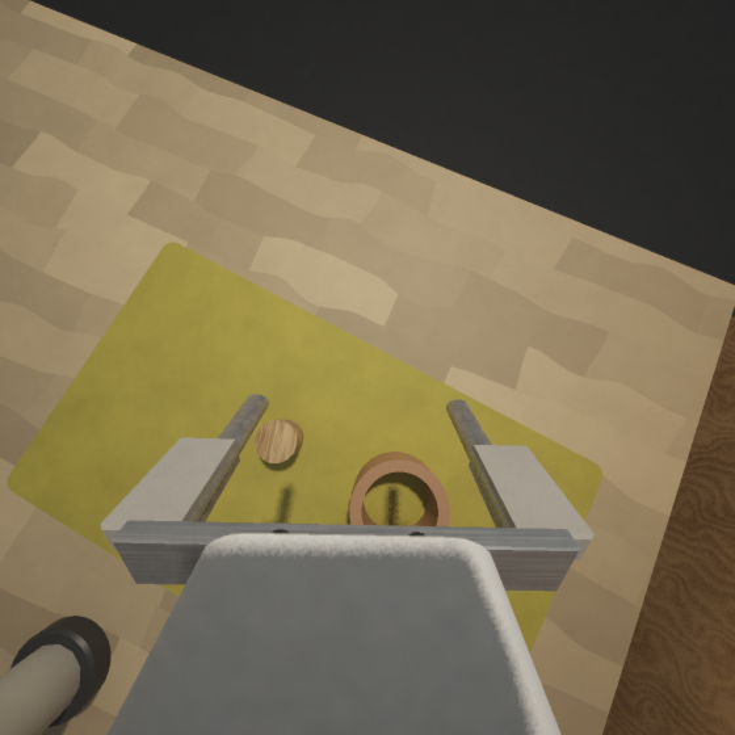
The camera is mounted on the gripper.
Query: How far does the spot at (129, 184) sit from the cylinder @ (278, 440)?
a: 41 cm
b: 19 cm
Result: a
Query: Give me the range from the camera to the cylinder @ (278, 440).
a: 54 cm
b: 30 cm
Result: b
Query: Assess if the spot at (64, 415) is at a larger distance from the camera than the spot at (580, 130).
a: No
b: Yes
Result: a
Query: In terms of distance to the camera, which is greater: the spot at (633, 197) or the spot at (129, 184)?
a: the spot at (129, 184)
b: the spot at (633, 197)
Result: b
